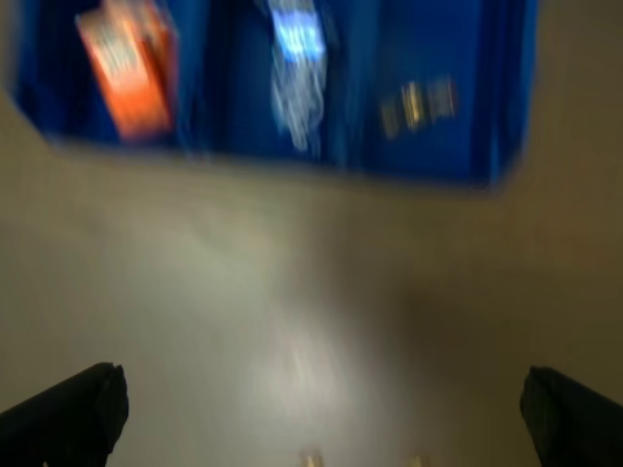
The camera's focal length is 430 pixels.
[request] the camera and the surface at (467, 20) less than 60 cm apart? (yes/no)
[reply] Yes.
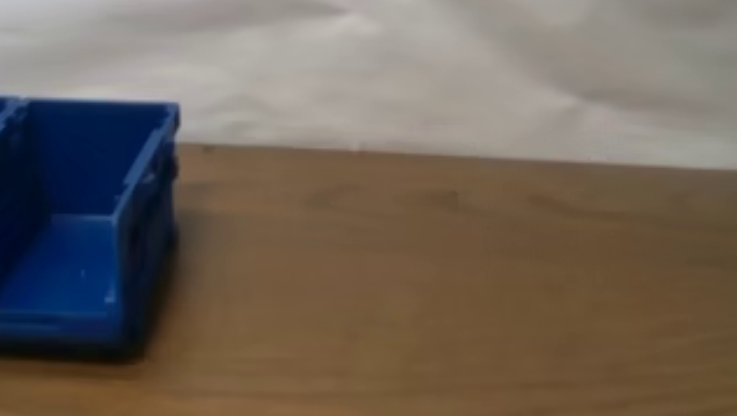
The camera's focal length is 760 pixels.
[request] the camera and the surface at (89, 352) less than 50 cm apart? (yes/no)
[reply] Yes.
